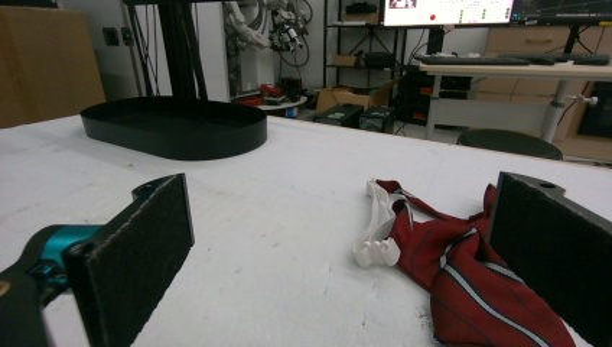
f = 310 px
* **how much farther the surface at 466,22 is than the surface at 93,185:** 1.20 m
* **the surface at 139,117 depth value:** 0.53 m
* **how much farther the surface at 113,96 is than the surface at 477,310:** 2.05 m
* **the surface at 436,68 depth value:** 1.28 m
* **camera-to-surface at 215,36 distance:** 2.41 m
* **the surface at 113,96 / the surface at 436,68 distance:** 2.10 m
